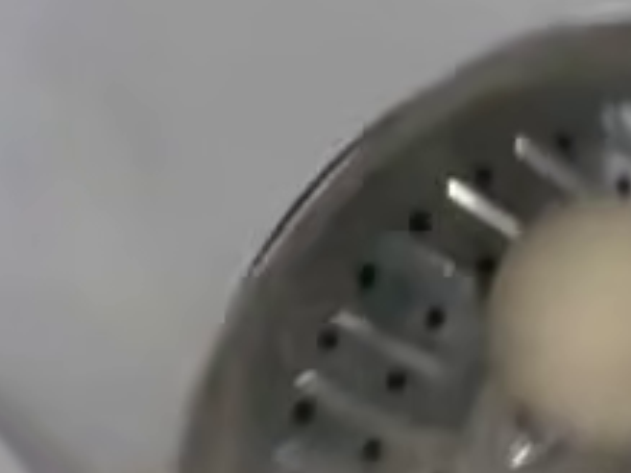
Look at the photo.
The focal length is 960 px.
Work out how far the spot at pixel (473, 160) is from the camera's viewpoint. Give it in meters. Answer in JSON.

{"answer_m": 0.288}

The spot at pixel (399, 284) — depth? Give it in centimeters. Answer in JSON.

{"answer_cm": 29.1}

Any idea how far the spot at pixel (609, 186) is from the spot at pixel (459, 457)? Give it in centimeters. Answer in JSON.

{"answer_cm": 9.7}

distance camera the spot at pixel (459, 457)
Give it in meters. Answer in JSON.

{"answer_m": 0.293}

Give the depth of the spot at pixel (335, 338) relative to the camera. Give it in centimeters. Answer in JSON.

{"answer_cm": 29.4}

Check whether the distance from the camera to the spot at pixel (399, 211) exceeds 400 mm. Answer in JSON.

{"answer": false}

